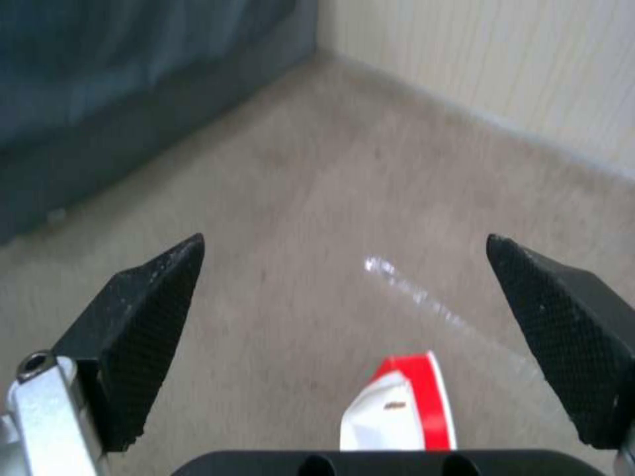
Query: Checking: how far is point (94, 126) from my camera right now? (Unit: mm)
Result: Somewhere near 448 mm.
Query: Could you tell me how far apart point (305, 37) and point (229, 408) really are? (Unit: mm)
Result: Around 722 mm, point to point.
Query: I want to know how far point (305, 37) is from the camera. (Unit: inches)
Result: 32.7 in, roughly.
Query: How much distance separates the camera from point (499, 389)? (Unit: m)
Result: Looks like 0.357 m.
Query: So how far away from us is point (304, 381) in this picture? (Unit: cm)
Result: The camera is 35.7 cm from point (304, 381).
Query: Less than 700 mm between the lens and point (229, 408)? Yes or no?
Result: yes
